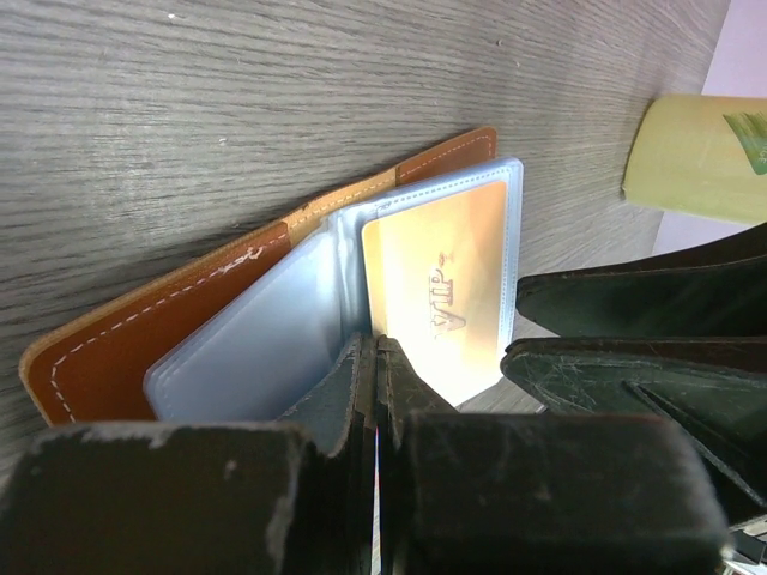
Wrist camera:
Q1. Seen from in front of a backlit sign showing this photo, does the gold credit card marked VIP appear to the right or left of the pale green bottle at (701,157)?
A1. left

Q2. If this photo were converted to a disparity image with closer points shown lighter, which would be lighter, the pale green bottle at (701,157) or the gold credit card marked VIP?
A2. the gold credit card marked VIP

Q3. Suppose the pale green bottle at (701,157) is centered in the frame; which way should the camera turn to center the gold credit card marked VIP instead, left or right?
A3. left

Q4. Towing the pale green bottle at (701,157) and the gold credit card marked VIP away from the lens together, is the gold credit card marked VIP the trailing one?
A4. yes

